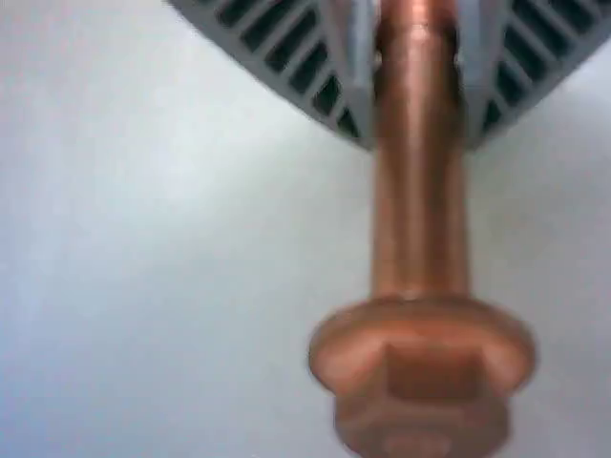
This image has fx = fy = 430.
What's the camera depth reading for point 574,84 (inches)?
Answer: 4.4 inches
